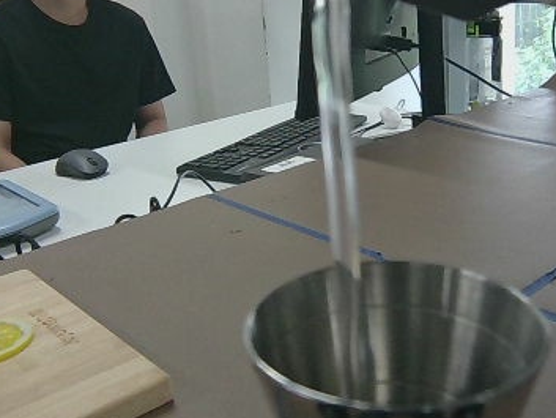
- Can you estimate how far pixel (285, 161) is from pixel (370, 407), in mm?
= 946
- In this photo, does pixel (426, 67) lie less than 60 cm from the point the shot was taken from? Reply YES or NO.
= NO
